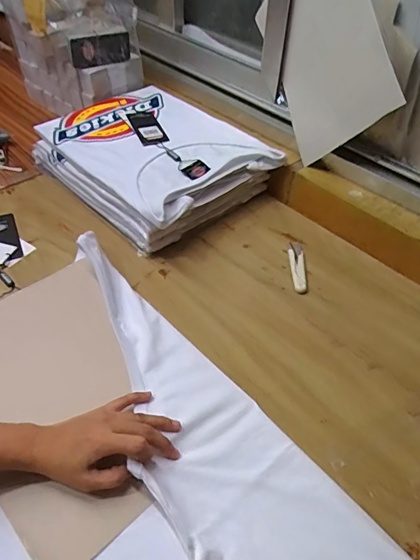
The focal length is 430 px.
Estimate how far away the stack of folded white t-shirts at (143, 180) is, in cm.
74.8
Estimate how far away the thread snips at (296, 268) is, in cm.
63.6
